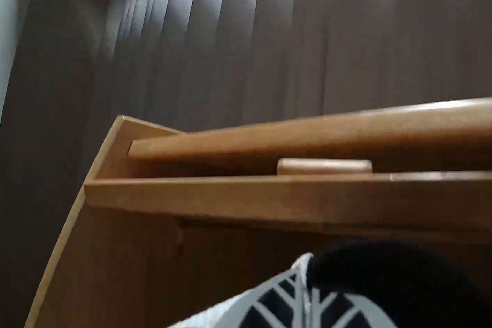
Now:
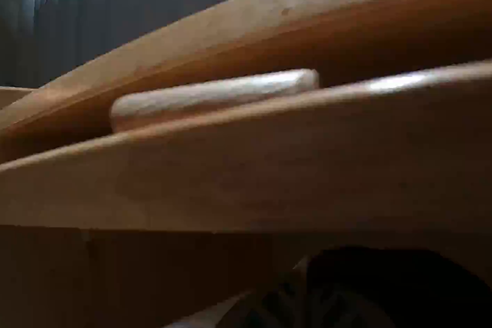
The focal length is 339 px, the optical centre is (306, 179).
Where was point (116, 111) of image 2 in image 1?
[280, 166]
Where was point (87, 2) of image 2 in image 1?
[167, 44]
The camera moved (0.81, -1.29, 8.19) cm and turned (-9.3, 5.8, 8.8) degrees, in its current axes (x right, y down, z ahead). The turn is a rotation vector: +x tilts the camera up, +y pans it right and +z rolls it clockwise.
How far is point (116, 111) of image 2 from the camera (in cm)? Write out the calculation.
Same point in image 1: (280, 166)
Lens distortion: too large to triangulate
Estimated depth ~ 6.5 cm
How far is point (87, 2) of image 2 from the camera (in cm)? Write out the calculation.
Same point in image 1: (167, 44)
Lens distortion: too large to triangulate
Estimated depth ~ 138.6 cm
